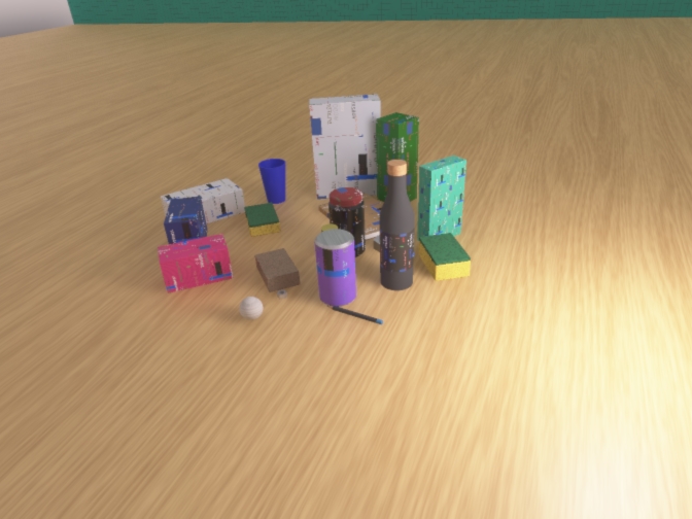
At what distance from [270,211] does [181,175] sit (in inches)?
17.57

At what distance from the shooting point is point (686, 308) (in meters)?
0.851

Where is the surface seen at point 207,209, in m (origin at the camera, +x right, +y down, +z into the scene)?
(-0.320, -0.115, 1.185)

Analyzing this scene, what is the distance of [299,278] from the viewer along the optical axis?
0.955 meters

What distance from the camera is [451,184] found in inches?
40.22

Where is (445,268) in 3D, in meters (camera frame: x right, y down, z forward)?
(0.180, 0.016, 0.939)

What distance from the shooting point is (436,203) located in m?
1.019

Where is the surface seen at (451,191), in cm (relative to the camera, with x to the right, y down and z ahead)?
(20.9, -13.6, 102.9)

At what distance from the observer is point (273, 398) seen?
721mm

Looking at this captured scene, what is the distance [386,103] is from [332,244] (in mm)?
1345

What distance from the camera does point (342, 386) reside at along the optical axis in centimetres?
73.4

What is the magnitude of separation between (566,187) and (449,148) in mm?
395

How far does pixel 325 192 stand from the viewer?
1279 mm

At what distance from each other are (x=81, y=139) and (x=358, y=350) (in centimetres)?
152.6

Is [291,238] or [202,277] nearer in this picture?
[202,277]

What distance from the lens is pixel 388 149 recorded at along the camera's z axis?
1.174 m

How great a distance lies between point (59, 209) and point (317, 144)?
69.3 cm

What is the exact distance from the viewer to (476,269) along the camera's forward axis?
980 millimetres

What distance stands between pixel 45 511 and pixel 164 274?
1.438 ft
